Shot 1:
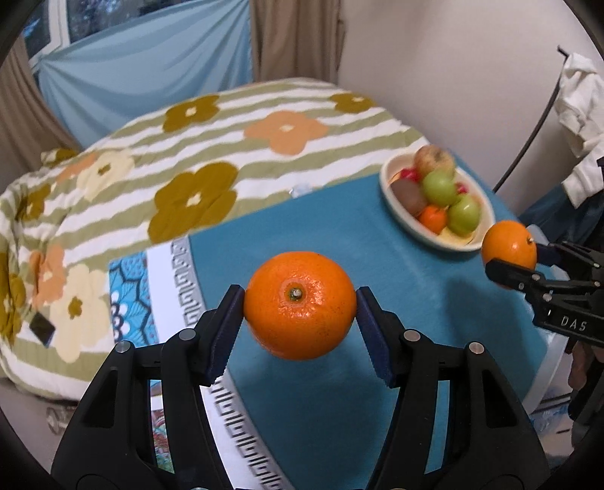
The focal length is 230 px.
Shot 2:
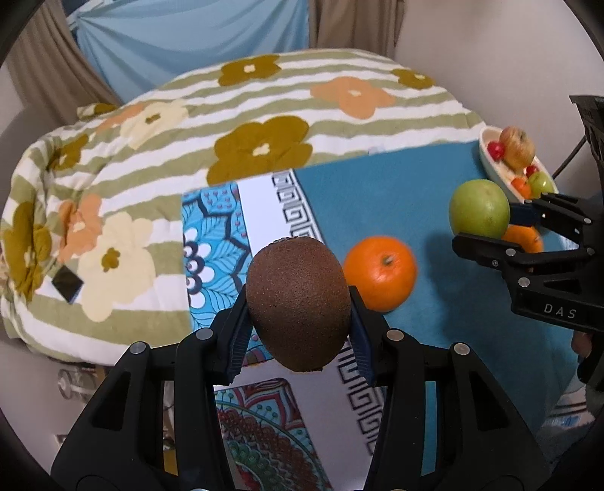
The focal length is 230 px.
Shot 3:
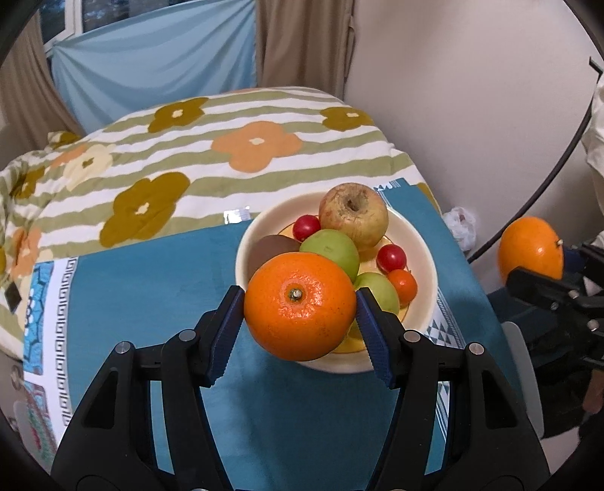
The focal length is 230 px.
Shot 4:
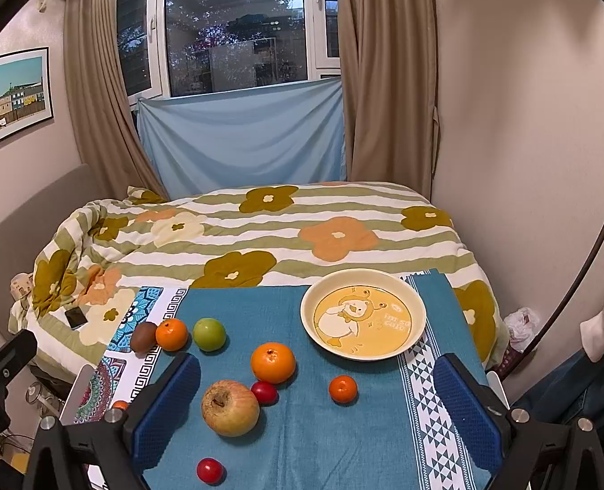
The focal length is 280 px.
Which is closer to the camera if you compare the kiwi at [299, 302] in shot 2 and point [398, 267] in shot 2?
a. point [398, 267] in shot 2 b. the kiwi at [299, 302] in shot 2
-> b. the kiwi at [299, 302] in shot 2
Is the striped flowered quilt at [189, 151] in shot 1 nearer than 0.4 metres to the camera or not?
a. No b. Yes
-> a. No
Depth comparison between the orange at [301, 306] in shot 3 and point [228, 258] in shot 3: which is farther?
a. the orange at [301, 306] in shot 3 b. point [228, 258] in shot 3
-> b. point [228, 258] in shot 3
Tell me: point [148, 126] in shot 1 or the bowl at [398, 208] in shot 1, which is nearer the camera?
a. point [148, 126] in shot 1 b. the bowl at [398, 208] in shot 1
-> b. the bowl at [398, 208] in shot 1
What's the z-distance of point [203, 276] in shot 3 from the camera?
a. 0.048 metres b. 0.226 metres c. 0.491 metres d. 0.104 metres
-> b. 0.226 metres
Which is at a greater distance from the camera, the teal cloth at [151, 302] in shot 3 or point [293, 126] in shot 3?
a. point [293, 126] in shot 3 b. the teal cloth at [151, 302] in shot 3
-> a. point [293, 126] in shot 3
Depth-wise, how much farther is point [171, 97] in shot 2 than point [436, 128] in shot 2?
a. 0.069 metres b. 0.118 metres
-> b. 0.118 metres
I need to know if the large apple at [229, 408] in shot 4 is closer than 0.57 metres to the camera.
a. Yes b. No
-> a. Yes
